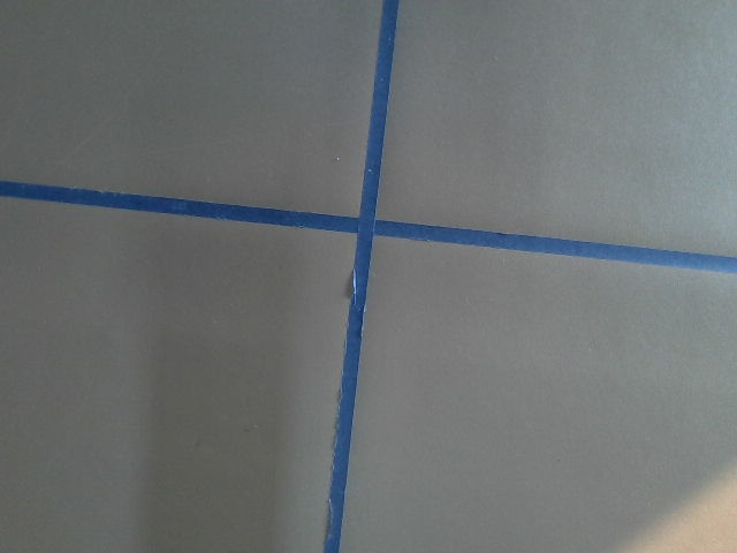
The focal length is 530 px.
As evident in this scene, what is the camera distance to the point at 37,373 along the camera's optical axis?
34.1 cm

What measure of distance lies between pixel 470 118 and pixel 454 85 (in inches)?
0.91

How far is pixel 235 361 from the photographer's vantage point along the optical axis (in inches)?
13.50

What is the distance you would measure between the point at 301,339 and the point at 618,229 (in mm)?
218

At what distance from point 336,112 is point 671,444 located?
1.010ft

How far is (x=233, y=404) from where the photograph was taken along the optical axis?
343mm

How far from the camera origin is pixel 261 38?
341 millimetres

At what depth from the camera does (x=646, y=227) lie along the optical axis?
34.7 cm

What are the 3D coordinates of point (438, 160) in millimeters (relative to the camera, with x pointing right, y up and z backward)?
(44, 74, -344)

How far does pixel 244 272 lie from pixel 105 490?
0.547 feet

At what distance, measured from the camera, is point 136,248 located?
0.341 metres

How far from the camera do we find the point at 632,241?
347 millimetres

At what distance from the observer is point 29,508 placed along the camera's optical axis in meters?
0.342

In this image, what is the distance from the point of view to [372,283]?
0.344 metres

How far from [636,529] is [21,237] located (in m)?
0.441

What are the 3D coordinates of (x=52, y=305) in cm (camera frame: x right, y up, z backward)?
(-20.3, -2.0, -34.0)

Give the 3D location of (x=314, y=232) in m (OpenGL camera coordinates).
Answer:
(-0.035, 0.027, -0.343)

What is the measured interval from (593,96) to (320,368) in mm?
250
